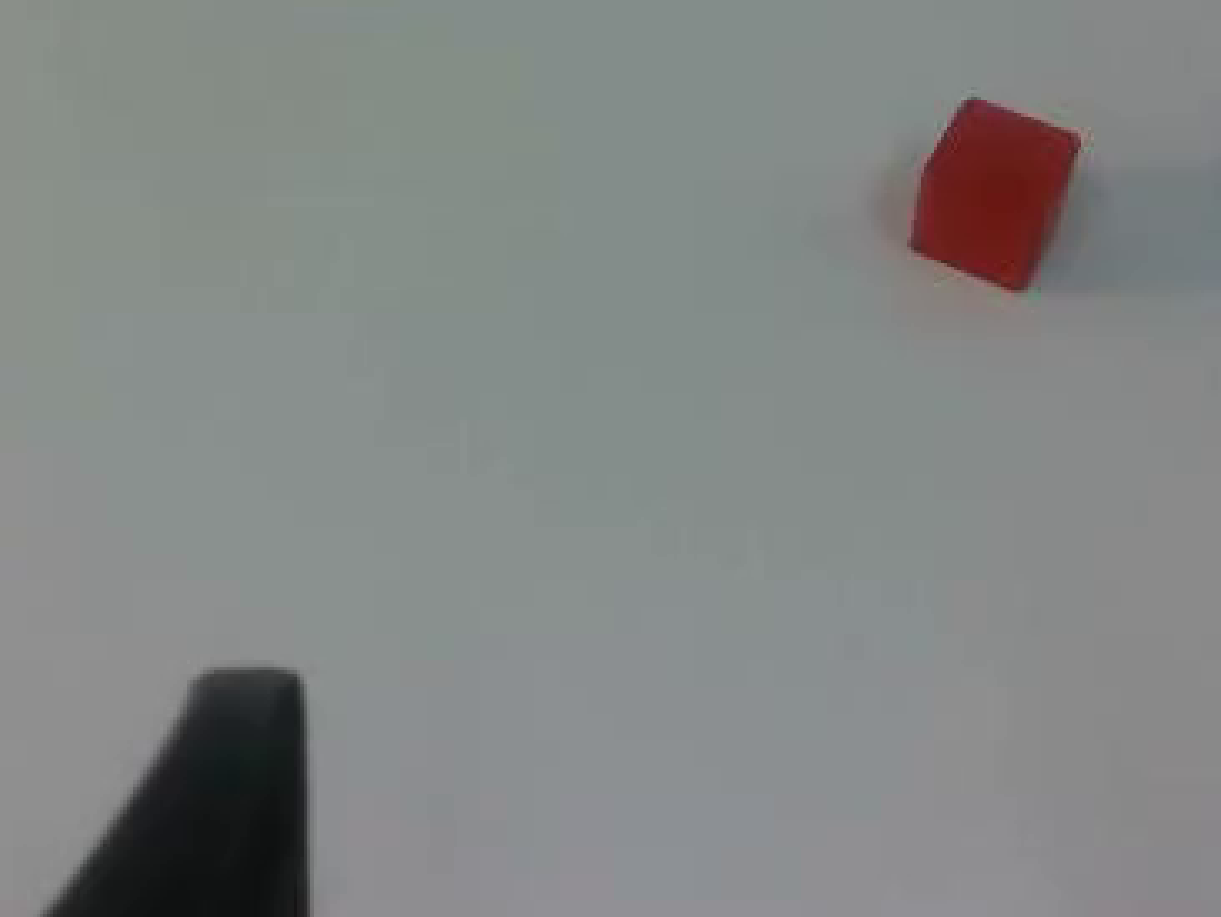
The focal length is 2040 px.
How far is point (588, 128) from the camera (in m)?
0.538
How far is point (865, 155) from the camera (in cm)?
52.5
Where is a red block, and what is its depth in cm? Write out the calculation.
Position in the image: (995, 175)
Edges: (960, 269), (1020, 114)
Apparent size = √((1020 − 960)² + (269 − 114)²) = 166 px
Actual size ≈ 4.0 cm
Distance from the camera = focal length × actual size ÷ apparent size = 2040 × 4.0 ÷ 166 = 49.2 cm
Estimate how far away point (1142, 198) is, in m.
0.509
